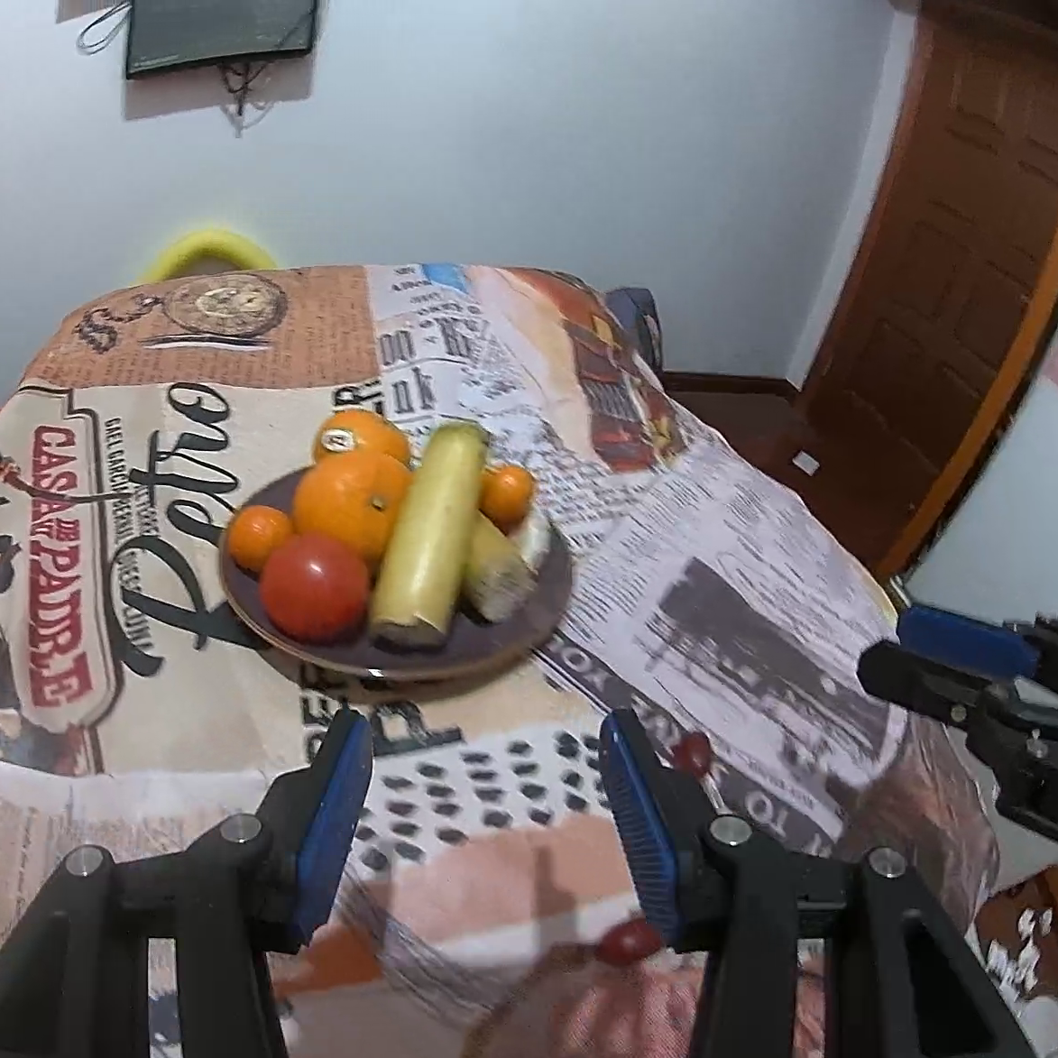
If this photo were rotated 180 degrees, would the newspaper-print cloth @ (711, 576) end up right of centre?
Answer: no
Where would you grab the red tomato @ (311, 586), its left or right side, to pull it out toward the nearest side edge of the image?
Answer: left
